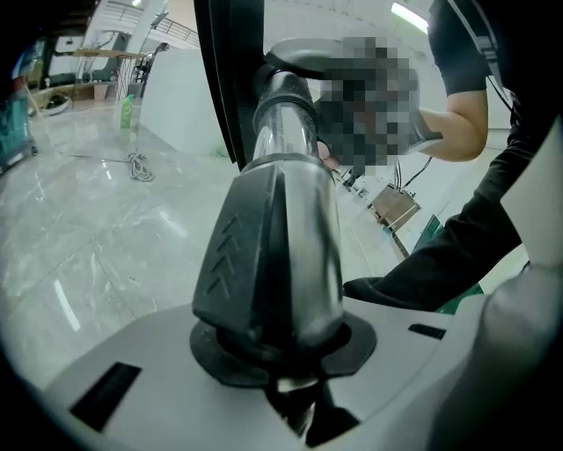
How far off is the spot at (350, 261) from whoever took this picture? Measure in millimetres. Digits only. 669
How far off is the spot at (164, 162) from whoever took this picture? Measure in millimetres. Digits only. 473
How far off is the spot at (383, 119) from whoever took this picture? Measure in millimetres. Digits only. 105
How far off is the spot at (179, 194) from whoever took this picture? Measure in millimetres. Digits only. 412
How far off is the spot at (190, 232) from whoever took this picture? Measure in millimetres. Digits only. 344
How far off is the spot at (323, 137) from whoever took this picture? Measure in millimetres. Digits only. 125
